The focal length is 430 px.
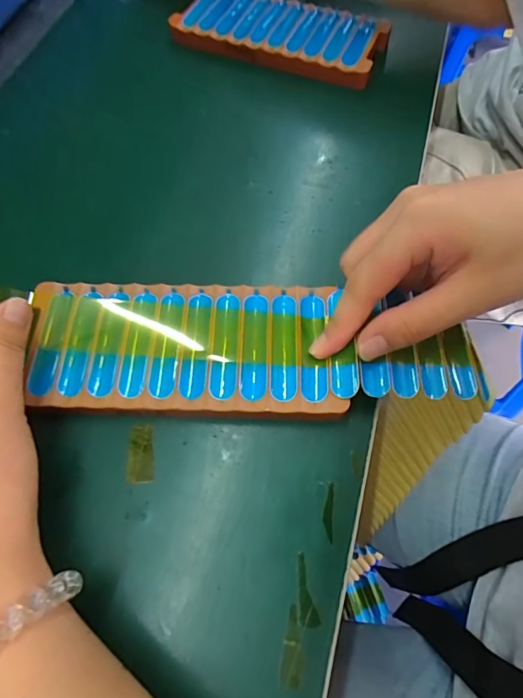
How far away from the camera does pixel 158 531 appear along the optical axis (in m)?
0.205

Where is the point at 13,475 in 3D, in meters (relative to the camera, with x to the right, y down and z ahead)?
(-0.100, 0.051, 0.173)

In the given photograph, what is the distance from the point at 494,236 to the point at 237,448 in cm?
15.4

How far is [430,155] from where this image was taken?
1.552 ft

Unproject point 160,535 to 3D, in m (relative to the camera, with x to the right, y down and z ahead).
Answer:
(-0.048, 0.089, 0.204)

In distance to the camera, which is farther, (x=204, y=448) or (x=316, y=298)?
(x=316, y=298)

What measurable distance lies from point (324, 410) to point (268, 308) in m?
0.065

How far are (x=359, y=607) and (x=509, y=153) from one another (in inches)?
26.41

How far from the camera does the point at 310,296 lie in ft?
0.794

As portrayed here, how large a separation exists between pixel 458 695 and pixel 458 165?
48.8 centimetres

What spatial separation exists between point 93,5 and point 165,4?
2.89 inches

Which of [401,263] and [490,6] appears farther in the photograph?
[490,6]

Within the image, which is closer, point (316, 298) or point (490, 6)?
point (316, 298)

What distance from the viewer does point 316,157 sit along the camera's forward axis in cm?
31.0

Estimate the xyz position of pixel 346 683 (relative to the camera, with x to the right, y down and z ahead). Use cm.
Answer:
(7.5, 29.4, 37.7)

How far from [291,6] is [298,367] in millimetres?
339

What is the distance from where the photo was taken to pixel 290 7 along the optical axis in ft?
1.212

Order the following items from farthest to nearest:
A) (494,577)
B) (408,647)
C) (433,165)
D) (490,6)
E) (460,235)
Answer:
(433,165) > (408,647) > (494,577) > (490,6) > (460,235)

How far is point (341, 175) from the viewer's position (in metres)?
0.301

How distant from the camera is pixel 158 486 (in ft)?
0.696

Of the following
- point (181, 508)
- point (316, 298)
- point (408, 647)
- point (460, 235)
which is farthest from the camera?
point (408, 647)

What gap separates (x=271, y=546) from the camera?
0.198m

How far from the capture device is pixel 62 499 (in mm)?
212
